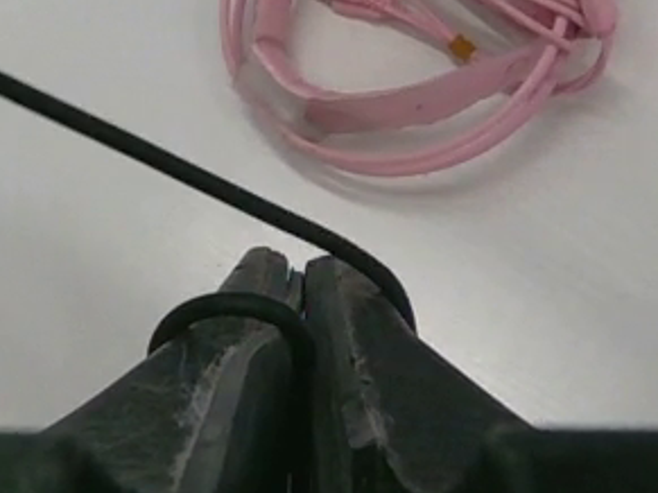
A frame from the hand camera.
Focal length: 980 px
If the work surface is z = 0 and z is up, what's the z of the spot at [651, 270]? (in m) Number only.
0.000
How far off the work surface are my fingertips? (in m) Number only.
0.298
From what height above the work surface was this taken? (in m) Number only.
0.440
